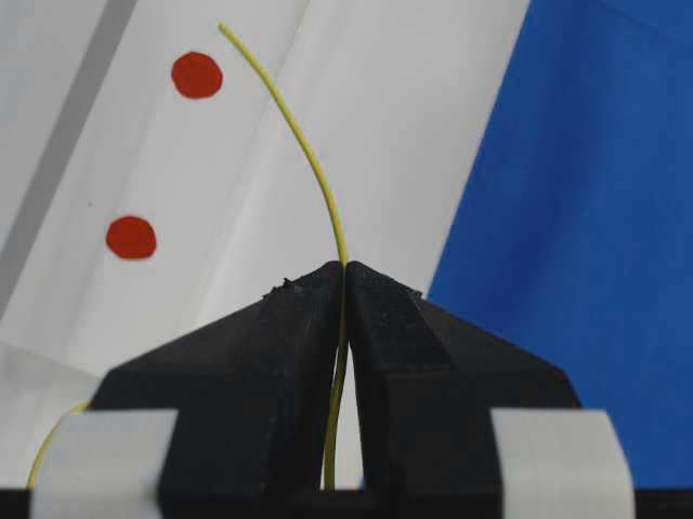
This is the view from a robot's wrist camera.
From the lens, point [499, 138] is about 28.7 cm away.
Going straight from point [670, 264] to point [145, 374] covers 28.0 cm.
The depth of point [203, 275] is 25.6 cm.
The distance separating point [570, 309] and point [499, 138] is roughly 7.8 cm.
